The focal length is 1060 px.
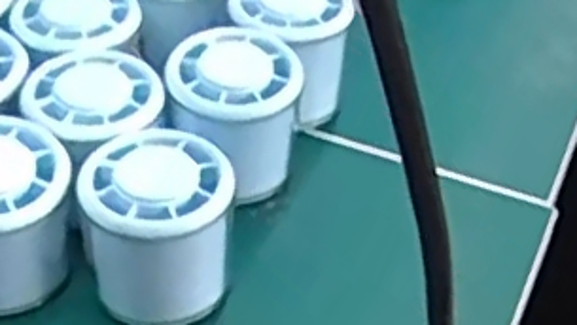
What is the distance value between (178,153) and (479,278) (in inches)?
7.06

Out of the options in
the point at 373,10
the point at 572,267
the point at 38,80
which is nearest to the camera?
the point at 373,10

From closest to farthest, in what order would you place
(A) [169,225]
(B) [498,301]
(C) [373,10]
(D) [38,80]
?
(C) [373,10]
(A) [169,225]
(D) [38,80]
(B) [498,301]

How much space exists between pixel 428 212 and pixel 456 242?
0.272 metres

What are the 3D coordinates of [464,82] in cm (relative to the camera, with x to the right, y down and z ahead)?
(9.2, -4.2, 55.9)

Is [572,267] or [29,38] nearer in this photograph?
[29,38]

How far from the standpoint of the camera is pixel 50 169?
39.6cm

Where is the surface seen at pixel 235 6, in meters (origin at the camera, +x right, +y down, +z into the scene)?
(-0.024, -0.071, 0.483)

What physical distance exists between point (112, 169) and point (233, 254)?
0.243ft

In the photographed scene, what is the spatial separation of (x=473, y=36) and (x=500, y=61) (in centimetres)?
2.4

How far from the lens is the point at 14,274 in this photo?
1.305ft

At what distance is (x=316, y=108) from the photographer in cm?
50.5

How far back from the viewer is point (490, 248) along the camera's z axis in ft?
1.636

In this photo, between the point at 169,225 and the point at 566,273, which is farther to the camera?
the point at 566,273

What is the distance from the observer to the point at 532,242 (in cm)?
48.8

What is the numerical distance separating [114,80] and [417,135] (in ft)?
0.791

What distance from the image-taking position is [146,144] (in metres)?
0.407

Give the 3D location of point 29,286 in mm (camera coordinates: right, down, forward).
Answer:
(-98, 47, 402)

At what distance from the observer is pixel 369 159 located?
0.499 meters

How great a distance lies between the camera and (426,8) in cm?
58.5

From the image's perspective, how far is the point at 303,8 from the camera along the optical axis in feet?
1.591

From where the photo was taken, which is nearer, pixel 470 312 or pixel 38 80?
pixel 38 80

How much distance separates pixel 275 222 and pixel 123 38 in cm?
10.4
